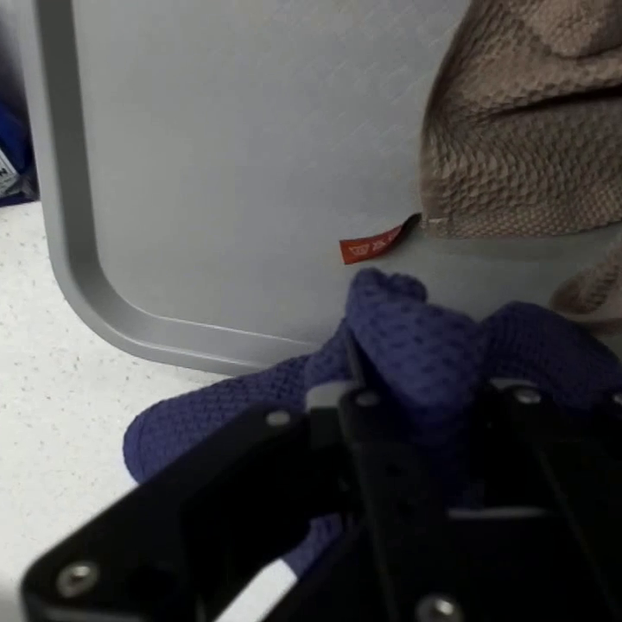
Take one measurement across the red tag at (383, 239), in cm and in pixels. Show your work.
Real size ≈ 3.7 cm
Edges: (341, 255), (414, 228)
Apparent size = √((414 − 341)² + (255 − 228)²) = 78 px
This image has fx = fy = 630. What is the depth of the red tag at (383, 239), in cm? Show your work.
Depth = focal length × real size / apparent size = 630 × 3.7 / 78 = 29.9 cm
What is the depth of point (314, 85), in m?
0.277
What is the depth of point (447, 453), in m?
0.132
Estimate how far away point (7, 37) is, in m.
0.302
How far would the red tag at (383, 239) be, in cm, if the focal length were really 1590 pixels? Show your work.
Depth = focal length × real size / apparent size = 1590 × 3.7 / 78 = 75.4 cm
